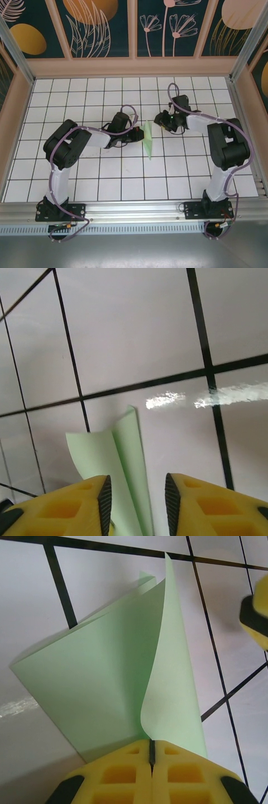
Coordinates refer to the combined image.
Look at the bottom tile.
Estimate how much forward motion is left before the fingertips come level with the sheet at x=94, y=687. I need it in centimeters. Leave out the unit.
0.6
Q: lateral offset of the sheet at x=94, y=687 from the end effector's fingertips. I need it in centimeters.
left 2.3
